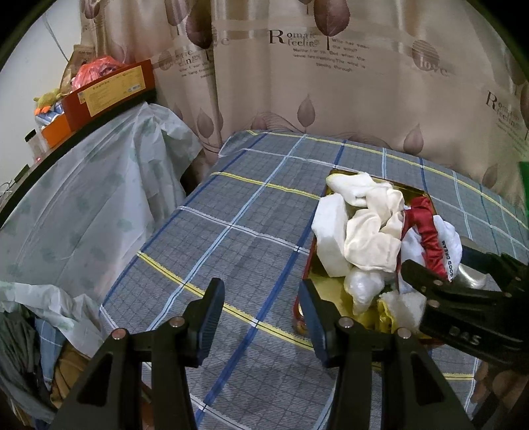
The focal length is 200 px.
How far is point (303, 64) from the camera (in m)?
0.353
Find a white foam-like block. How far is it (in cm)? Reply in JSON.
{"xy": [329, 223], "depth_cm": 19.5}
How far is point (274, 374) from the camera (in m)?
0.156
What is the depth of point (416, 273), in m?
0.118
